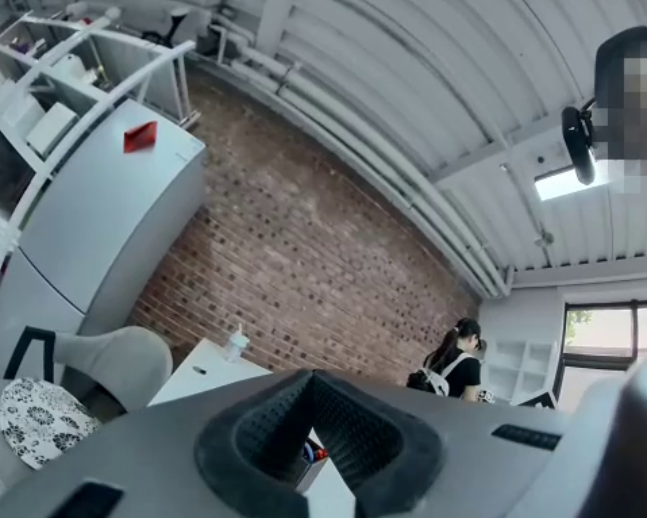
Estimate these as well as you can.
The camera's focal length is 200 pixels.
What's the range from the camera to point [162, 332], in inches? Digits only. 41
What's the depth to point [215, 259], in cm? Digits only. 127
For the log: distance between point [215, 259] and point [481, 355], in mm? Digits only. 3011
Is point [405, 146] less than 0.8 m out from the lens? no
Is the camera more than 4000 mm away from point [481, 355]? no
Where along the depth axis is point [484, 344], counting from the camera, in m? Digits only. 2.06
